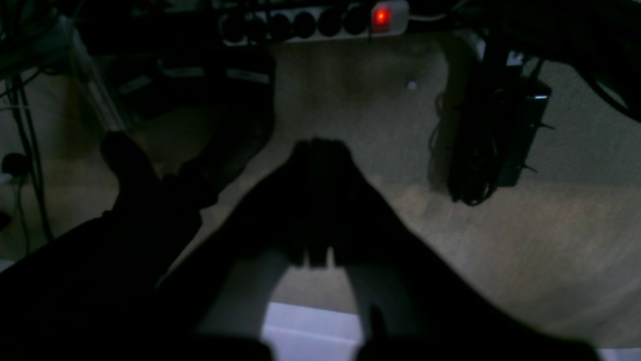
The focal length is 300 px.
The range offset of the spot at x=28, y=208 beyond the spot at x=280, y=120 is 10 inches.
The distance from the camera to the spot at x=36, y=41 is 19 inches.
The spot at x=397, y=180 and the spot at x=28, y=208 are 44 inches apart.
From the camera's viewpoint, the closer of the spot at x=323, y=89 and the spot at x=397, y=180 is the spot at x=323, y=89.
